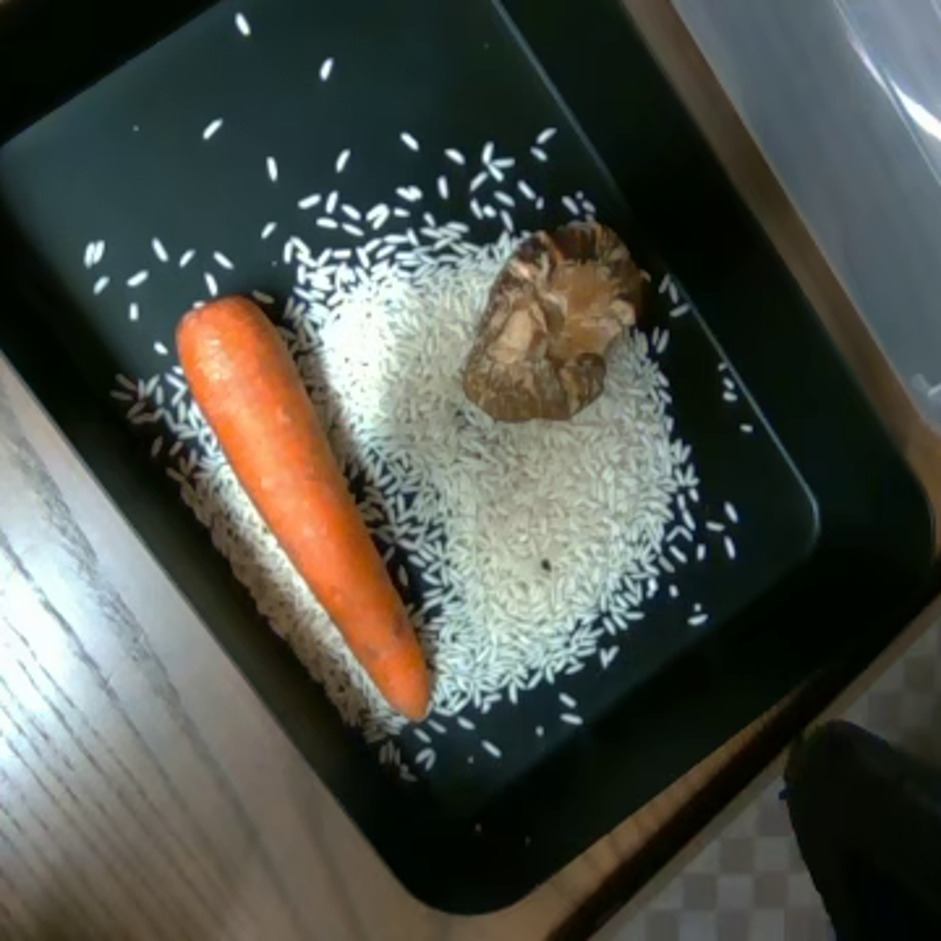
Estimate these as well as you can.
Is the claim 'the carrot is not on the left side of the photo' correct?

no

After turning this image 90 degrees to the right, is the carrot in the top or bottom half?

top

